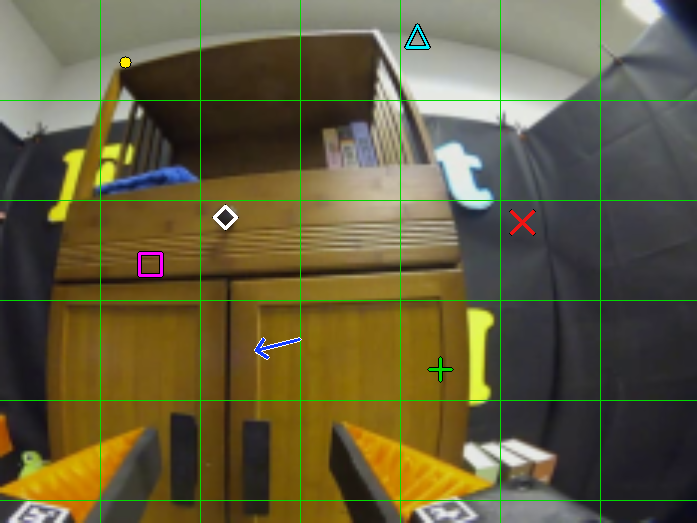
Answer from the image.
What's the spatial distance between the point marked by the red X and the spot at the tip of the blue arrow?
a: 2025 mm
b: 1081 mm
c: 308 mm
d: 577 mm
b

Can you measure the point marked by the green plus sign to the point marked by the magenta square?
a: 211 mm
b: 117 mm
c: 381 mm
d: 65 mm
c

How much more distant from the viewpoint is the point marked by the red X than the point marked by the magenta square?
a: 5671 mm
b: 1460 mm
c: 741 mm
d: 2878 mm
c

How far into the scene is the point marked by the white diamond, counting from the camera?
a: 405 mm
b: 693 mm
a

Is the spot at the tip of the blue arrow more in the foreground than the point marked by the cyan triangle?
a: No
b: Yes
b

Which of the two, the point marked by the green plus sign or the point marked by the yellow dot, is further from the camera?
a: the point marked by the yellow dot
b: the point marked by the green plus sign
a

